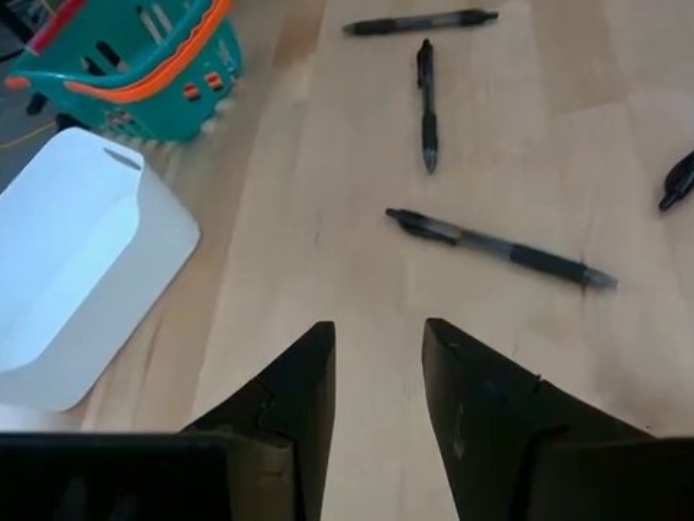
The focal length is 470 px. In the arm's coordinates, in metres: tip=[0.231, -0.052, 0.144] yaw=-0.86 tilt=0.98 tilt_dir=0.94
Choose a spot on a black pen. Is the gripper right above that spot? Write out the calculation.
Black pen: at (427, 57)
Going straight down, the gripper lands at: (448, 470)
Error right in the image ≈ 0.029 m, ignoring height (the point only appears left of the landing spot because of the viewpoint)
Error up in the image ≈ 0.305 m
Image right, in the arm's axes = (cos(yaw), sin(yaw)) = (cos(-0.86), sin(-0.86)) = (0.652, -0.758)
Image up, in the arm's axes = (-sin(yaw), cos(yaw)) = (0.758, 0.652)
Move = error right · image right + error up · image up = 0.029 · (0.652, -0.758) + 0.305 · (0.758, 0.652) = (0.250, 0.177) m
Goal = tip + move = (0.231, -0.052) + (0.250, 0.177) = (0.481, 0.125) m
Length of the move = √(0.250² + 0.177²) = 0.306 m
Lined up (within 0.02 m)? 0.306 ≥ 0.02, so no
